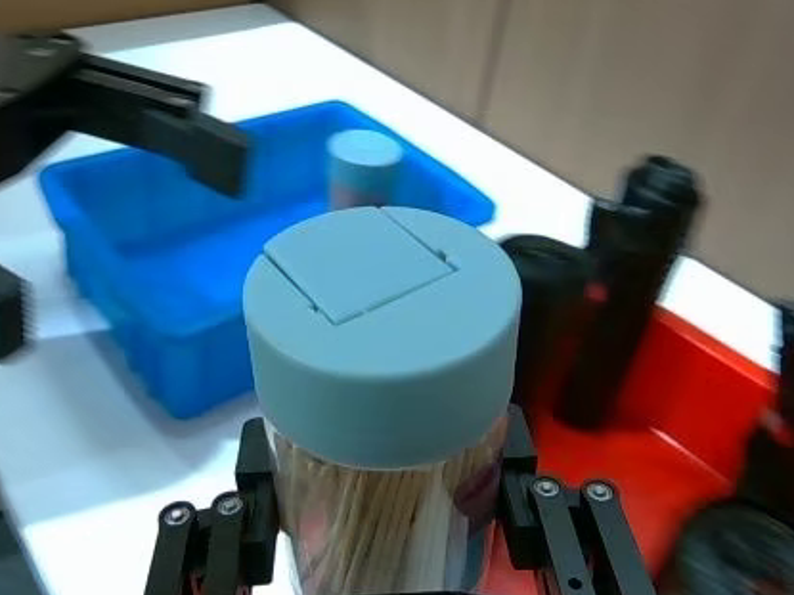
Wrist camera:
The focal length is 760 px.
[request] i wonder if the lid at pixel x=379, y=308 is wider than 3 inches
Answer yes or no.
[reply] No
